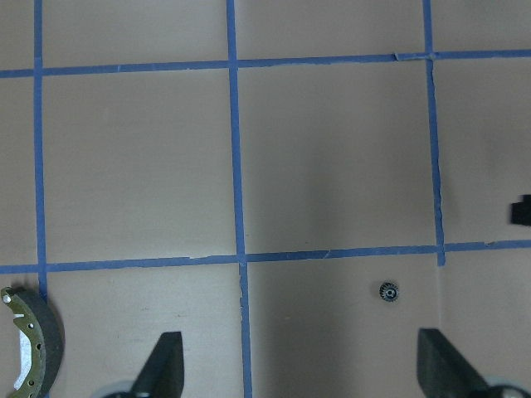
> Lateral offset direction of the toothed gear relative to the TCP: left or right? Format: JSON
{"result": "right"}
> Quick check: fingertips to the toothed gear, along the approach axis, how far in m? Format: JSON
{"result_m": 0.297}
